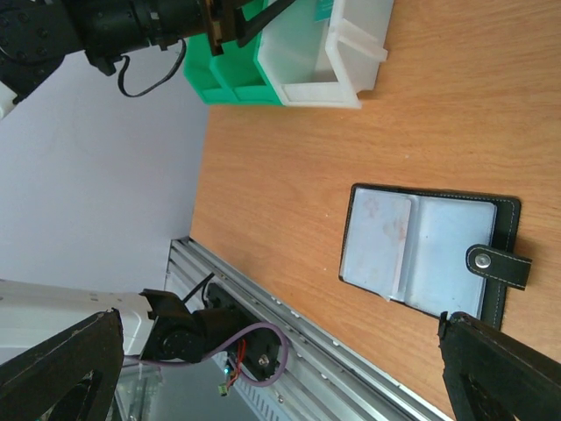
To grasp the card holder, what opening width is needed?
Approx. 0.101 m
length the card holder please
Approx. 0.163 m
